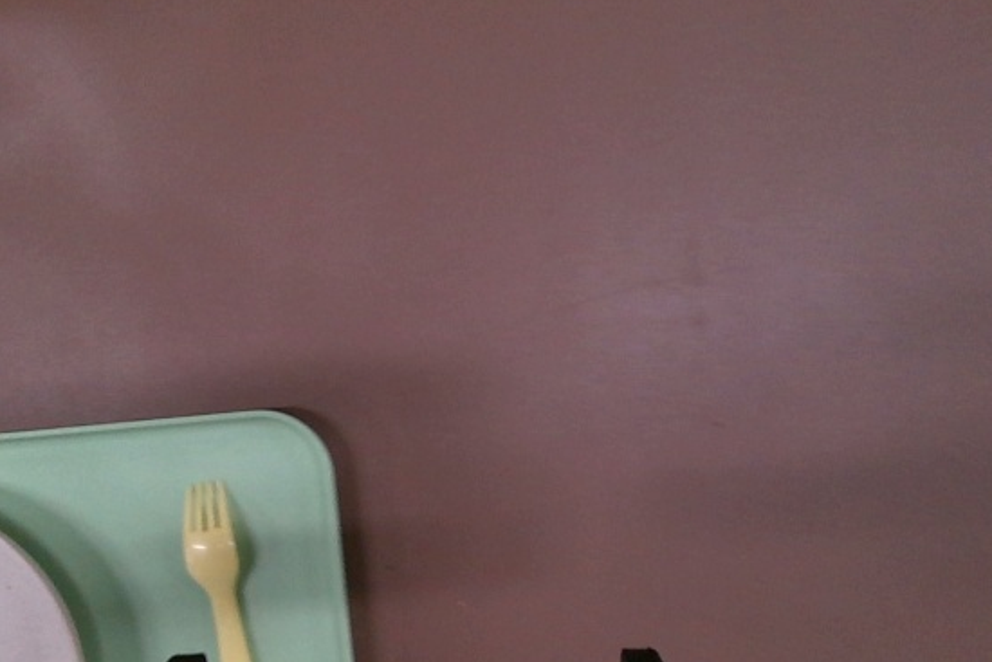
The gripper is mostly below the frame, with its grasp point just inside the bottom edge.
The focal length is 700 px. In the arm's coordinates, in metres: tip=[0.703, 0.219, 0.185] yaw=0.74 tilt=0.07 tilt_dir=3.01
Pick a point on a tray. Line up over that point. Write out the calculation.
Tray: at (87, 498)
Going straight down, the gripper lands at: (455, 503)
Gap right in the picture ≈ -0.186 m
Gap up in the picture ≈ 0.005 m
Picture right, in the arm's axes = (cos(yaw), sin(yaw)) = (cos(0.74), sin(0.74)) = (0.738, 0.674)
Picture up, in the arm's axes = (-sin(yaw), cos(yaw)) = (-0.674, 0.738)
Move = gap right × picture right + gap up × picture up = -0.186 × (0.738, 0.674) + 0.005 × (-0.674, 0.738) = (-0.141, -0.122) m
Goal = tip + move = (0.703, 0.219) + (-0.141, -0.122) = (0.562, 0.097) m
Distance to move = √((-0.141)² + (-0.122)²) = 0.186 m
Lined up before the move (within 0.02 m)? 0.186 ≥ 0.02, so no
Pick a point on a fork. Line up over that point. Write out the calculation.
Fork: at (208, 529)
Going straight down, the gripper lands at: (455, 503)
Gap right in the picture ≈ -0.123 m
Gap up in the picture ≈ -0.011 m
Picture right, in the arm's axes = (cos(yaw), sin(yaw)) = (cos(0.74), sin(0.74)) = (0.738, 0.674)
Picture up, in the arm's axes = (-sin(yaw), cos(yaw)) = (-0.674, 0.738)
Move = gap right × picture right + gap up × picture up = -0.123 × (0.738, 0.674) + (-0.011) × (-0.674, 0.738) = (-0.083, -0.091) m
Goal = tip + move = (0.703, 0.219) + (-0.083, -0.091) = (0.620, 0.128) m
Distance to move = √((-0.083)² + (-0.091)²) = 0.123 m
Lined up before the move (within 0.02 m)? 0.123 ≥ 0.02, so no
